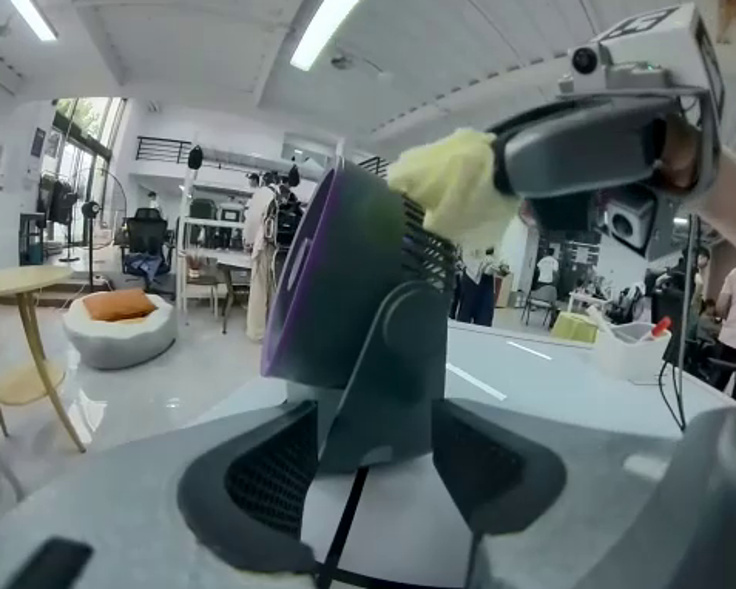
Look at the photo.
The point at (x=179, y=353) appears at a camera distance of 1.51 metres.
Between the point at (x=330, y=84) and the point at (x=312, y=108), the lens is nearest to the point at (x=330, y=84).
Out of the point at (x=459, y=76) and the point at (x=425, y=116), the one further from the camera is the point at (x=425, y=116).
The camera sees the point at (x=337, y=134) at a depth of 3.30 metres.
The distance separating the point at (x=330, y=84) and the point at (x=337, y=134) is roughly 1.05 metres.
The point at (x=301, y=110) appears at a camera distance of 2.91 metres.
